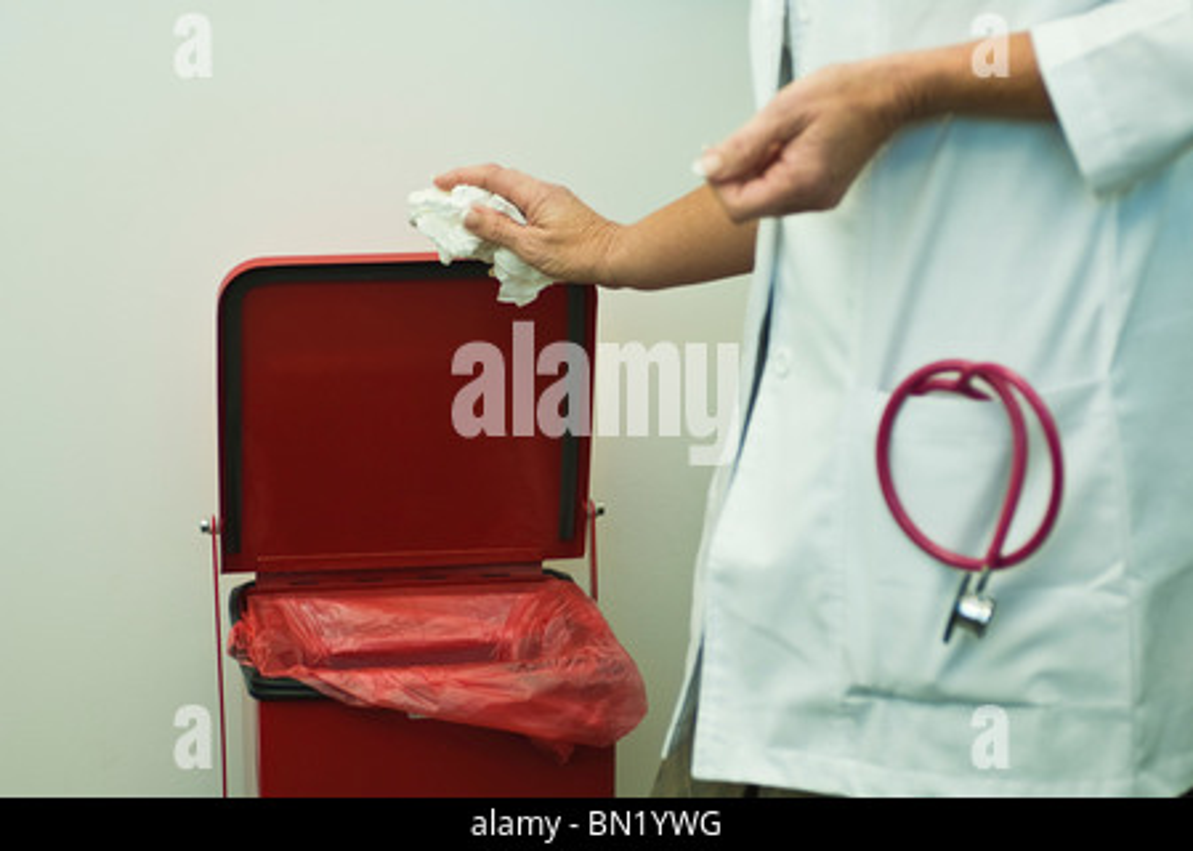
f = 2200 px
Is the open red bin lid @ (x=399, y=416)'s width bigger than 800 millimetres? no
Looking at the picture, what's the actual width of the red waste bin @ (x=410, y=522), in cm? 31.3 centimetres
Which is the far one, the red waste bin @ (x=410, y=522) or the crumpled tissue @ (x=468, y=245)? the red waste bin
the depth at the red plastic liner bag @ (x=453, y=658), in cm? 191.2 centimetres
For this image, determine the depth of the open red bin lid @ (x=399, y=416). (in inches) 73.3 inches
